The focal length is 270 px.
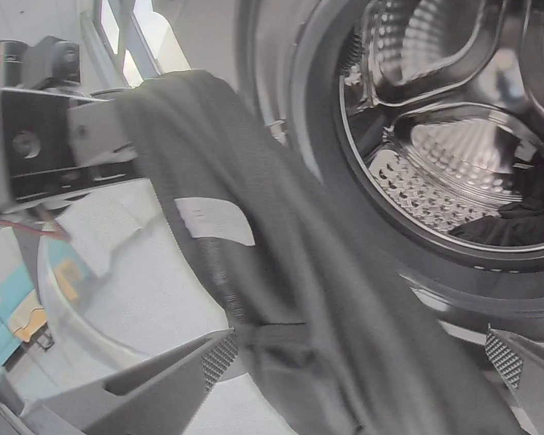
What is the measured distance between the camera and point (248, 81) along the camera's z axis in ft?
0.871

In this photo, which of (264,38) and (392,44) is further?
(392,44)

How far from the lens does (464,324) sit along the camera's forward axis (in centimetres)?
24.4

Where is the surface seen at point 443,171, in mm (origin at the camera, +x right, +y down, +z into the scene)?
(340, -93, 454)

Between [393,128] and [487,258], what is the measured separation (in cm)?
34.2

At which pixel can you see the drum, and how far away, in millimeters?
(478, 113), 322 millimeters

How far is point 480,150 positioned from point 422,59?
0.206 metres

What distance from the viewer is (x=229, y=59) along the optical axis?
0.855 feet

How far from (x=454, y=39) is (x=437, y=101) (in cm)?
11.3

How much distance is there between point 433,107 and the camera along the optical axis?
1.280 ft

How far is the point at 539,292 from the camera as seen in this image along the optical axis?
0.510ft

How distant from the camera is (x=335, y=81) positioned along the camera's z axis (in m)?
0.248

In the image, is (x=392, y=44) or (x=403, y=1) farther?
(x=392, y=44)

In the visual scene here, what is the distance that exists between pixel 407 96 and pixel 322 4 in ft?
1.170

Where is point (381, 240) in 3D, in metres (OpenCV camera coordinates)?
(0.125, 0.029, 0.291)

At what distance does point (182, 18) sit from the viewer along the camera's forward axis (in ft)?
0.901

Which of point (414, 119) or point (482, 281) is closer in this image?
point (482, 281)

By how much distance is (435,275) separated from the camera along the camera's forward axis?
0.255m
